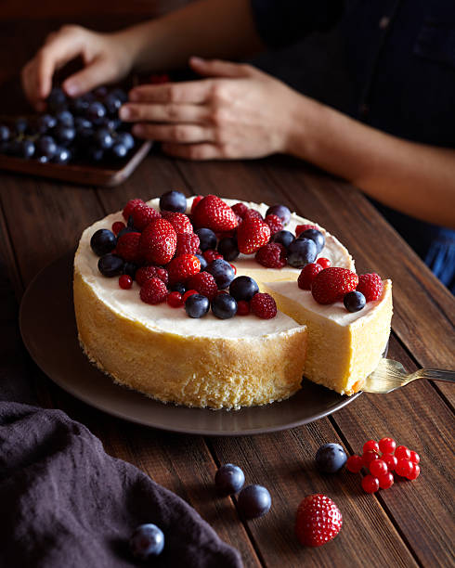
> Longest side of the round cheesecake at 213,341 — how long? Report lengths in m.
Roughly 0.211 meters.
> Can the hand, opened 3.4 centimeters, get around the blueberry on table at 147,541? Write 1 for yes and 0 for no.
1
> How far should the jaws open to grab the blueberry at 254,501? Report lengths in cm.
Roughly 2.1 centimeters.
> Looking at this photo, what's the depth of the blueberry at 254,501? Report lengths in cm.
Roughly 63.0 centimeters.
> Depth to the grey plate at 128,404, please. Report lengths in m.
Roughly 0.685 meters.
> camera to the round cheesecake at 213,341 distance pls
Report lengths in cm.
Roughly 67.3 centimeters.
